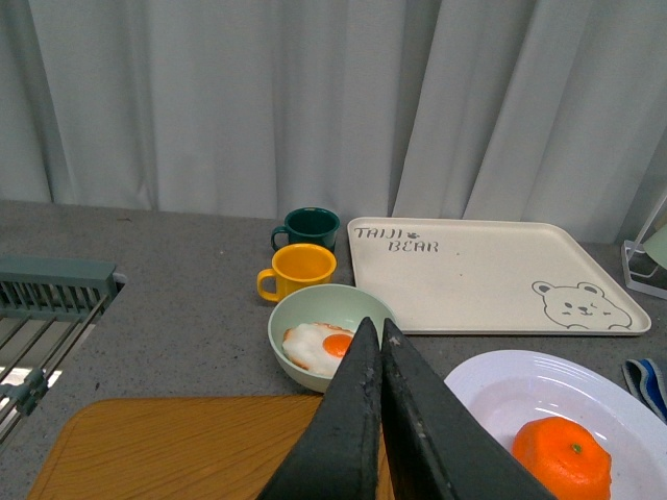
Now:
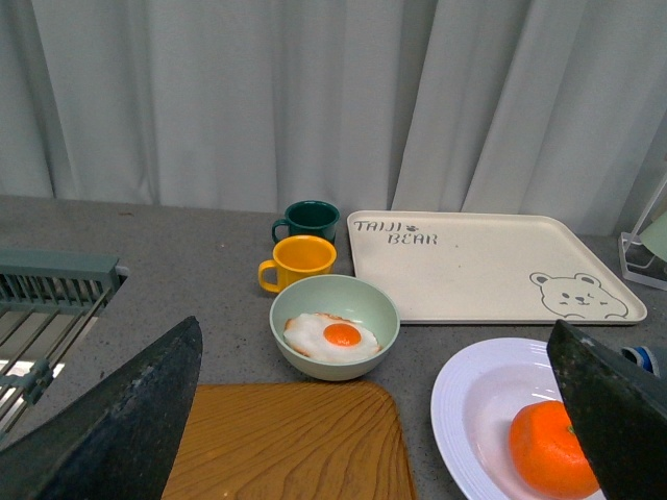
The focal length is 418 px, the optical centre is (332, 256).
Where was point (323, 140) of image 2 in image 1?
[324, 146]
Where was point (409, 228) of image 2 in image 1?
[409, 235]
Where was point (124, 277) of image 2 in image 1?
[121, 284]
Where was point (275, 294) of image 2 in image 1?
[274, 303]
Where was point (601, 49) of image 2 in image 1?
[605, 56]
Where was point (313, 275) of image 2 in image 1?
[312, 284]
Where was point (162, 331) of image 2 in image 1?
[158, 341]
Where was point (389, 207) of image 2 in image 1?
[389, 214]
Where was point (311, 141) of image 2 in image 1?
[311, 147]
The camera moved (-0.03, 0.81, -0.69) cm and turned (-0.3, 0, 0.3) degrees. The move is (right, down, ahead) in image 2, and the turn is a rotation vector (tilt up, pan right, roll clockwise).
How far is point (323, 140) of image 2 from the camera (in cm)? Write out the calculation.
Same point in image 1: (324, 146)
Lens distortion: small
Without the rotation = (324, 146) rotated by (0.3, 0, -0.3) degrees = (323, 144)
Disparity in y = 144 − 140 = 4 px, too small to triangulate
Depth ≈ 65.2 cm
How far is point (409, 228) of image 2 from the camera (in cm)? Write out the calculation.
Same point in image 1: (409, 235)
Lens distortion: small
Without the rotation = (409, 235) rotated by (0.3, 0, -0.3) degrees = (409, 232)
Disparity in y = 232 − 228 = 4 px, too small to triangulate
Depth ≈ 69.1 cm
